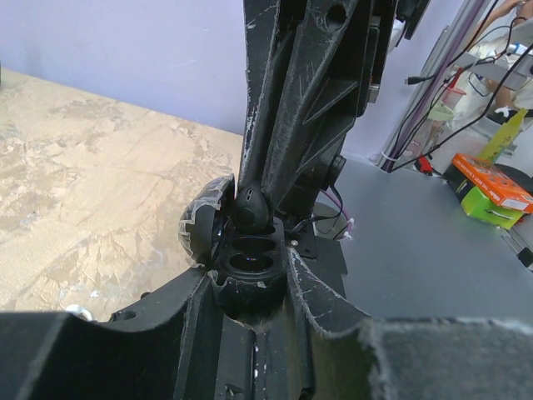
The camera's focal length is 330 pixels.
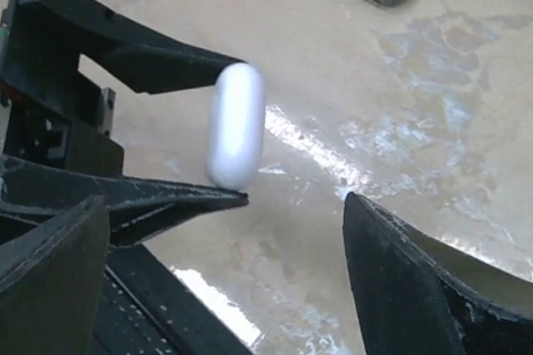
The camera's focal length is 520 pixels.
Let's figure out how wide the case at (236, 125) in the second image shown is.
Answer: 3 cm
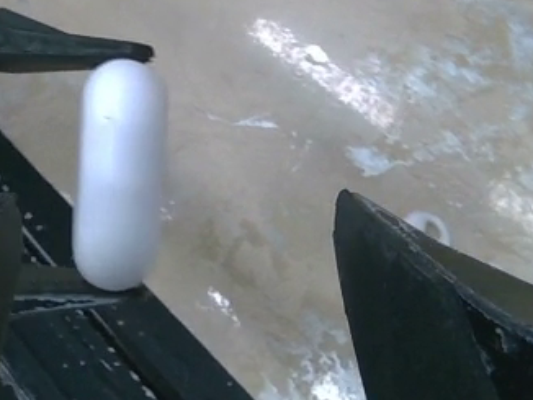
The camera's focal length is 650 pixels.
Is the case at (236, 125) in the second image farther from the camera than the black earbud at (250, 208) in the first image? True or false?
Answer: True
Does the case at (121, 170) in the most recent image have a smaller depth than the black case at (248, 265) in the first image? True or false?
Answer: False
